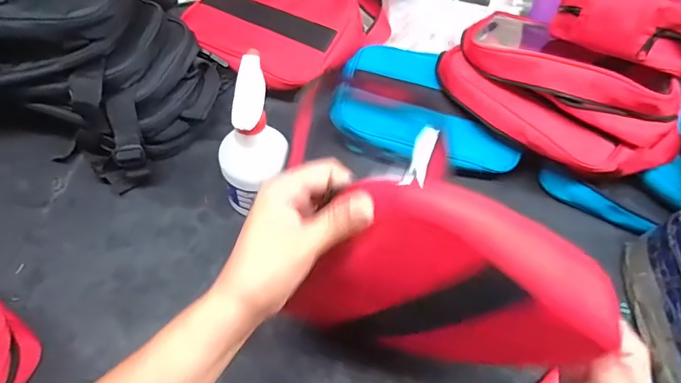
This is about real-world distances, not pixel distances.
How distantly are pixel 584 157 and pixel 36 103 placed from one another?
0.646m

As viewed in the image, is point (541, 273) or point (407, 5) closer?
point (541, 273)

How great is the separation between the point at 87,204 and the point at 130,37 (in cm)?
20.7

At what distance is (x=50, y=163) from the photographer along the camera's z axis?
1.871 feet

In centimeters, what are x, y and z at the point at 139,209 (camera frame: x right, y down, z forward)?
(-24.2, 2.2, 54.5)

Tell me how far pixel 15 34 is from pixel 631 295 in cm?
73.1

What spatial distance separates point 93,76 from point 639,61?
602 millimetres

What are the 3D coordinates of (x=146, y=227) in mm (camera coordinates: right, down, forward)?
(-230, 43, 534)

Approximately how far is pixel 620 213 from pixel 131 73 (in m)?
0.607

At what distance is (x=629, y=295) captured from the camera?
0.524m

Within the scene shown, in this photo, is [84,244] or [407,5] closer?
[84,244]

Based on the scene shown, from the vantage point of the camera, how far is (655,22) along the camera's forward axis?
18.85 inches

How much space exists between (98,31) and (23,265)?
0.272 metres

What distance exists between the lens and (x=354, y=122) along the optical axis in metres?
0.580

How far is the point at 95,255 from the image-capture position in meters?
0.514

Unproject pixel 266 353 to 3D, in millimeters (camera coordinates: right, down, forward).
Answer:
(-76, 166, 465)

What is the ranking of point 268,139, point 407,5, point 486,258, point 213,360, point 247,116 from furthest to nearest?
point 407,5
point 268,139
point 247,116
point 213,360
point 486,258

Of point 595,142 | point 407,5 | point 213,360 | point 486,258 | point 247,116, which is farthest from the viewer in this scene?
point 407,5

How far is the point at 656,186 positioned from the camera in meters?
0.573

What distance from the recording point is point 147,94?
0.531 metres

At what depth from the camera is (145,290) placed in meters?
0.501

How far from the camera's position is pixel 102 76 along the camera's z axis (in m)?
0.494

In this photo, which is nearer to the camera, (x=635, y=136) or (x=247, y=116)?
(x=247, y=116)
